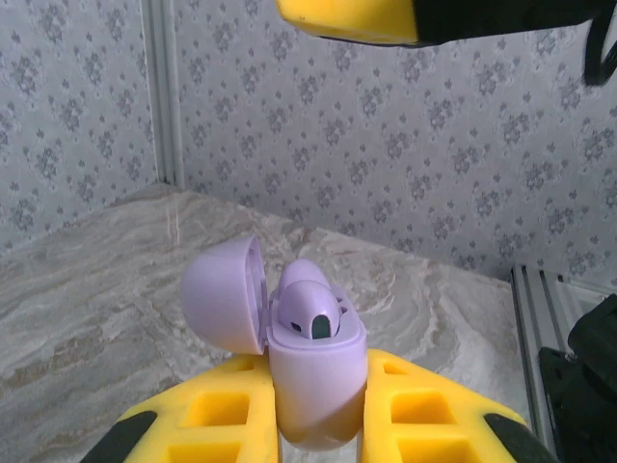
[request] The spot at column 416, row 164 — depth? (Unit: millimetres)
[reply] 663
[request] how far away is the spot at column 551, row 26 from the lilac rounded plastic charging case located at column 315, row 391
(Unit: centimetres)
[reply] 14.1
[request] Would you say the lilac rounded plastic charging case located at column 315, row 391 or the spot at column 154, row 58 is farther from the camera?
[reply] spot at column 154, row 58
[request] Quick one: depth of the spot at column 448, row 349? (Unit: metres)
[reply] 0.475
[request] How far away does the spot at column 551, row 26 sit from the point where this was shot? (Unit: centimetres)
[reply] 12.7
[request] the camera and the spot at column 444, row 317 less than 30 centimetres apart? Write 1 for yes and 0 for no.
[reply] 0
